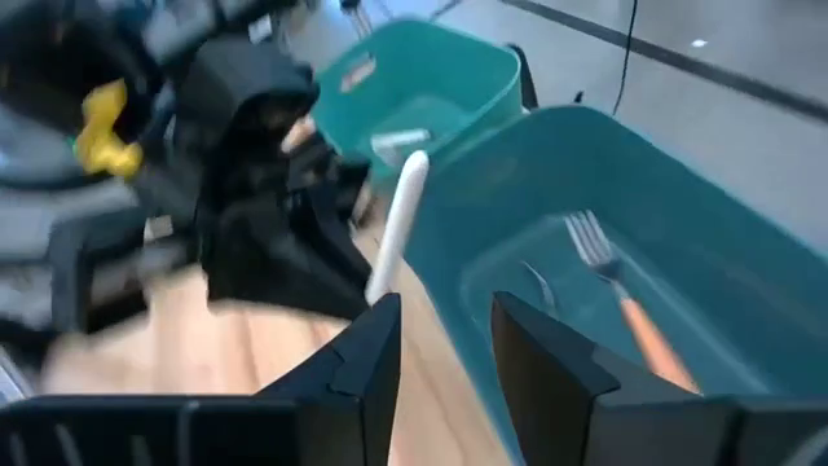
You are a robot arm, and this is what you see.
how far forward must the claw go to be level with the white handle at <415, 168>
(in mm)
That'd be 77 mm.
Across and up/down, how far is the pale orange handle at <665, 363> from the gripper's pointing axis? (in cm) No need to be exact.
Move the gripper 17 cm right and 13 cm down.
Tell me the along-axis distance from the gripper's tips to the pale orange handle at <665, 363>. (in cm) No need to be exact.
15 cm forward.
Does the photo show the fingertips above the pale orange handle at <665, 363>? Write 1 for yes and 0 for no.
1.
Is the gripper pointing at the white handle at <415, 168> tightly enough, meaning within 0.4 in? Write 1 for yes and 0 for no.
0
